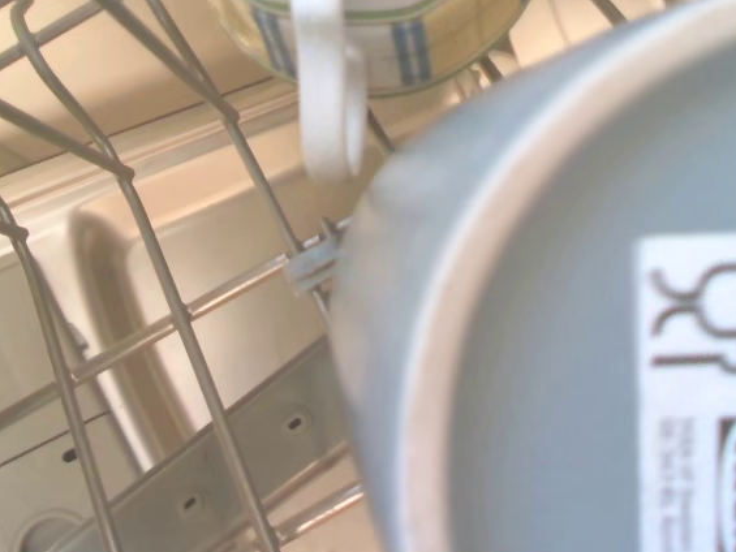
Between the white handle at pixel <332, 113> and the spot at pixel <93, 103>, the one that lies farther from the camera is the spot at pixel <93, 103>.
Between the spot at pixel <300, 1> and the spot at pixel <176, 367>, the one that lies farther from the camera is the spot at pixel <176, 367>.
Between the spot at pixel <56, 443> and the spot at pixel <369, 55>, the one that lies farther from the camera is the spot at pixel <56, 443>.
